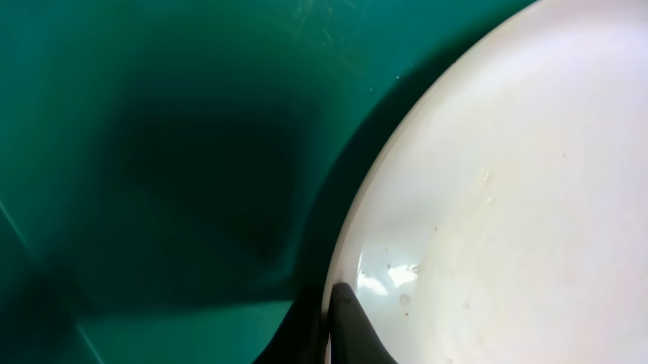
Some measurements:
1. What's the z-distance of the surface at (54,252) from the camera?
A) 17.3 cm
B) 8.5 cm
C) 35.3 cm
B
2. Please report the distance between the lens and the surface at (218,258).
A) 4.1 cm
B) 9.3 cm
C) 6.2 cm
B
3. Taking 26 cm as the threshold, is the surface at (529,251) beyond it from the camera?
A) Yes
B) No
B
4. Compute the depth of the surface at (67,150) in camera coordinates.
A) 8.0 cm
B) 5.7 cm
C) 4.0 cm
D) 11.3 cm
A
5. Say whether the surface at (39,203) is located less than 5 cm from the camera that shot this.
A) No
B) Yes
A
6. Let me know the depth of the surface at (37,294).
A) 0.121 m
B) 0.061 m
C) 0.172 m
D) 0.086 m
D
